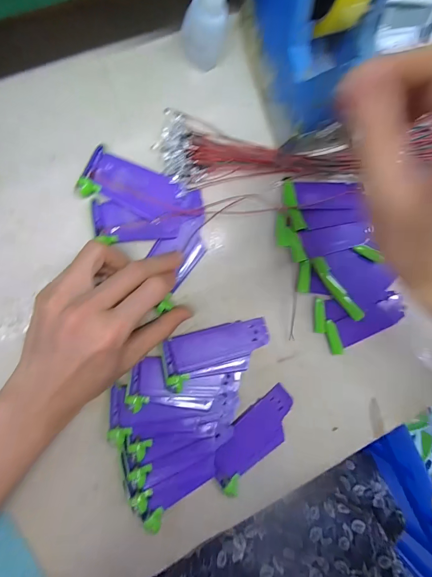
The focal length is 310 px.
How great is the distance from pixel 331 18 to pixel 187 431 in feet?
1.027

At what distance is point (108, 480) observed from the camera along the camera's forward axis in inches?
9.85

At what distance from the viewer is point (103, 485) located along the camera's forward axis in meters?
0.250

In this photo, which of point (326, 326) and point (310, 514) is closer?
point (326, 326)

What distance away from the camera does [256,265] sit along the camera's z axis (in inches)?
10.87

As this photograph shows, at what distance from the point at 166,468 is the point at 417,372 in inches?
9.43

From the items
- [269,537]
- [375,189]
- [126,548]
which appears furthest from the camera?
[269,537]

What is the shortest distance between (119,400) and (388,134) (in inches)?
9.49

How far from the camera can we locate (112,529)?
0.830 ft

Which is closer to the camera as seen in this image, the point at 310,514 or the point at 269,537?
the point at 269,537

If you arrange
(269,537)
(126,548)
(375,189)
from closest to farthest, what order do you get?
(375,189), (126,548), (269,537)

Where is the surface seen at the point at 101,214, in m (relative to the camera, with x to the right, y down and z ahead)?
(-0.092, -0.061, 0.234)

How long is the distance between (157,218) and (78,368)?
0.124 metres

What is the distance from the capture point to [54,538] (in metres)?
0.242

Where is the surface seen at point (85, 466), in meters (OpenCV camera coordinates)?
(-0.102, 0.134, 0.245)

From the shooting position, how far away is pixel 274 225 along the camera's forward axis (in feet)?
0.892

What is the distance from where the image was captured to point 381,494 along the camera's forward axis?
0.372 m

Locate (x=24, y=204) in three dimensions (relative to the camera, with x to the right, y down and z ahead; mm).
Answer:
(-151, -68, 226)

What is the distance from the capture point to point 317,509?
37.0 centimetres

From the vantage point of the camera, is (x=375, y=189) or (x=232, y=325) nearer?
(x=375, y=189)

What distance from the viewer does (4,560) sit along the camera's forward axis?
233 mm

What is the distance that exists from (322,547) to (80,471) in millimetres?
264

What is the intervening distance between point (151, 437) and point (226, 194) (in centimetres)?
20.2
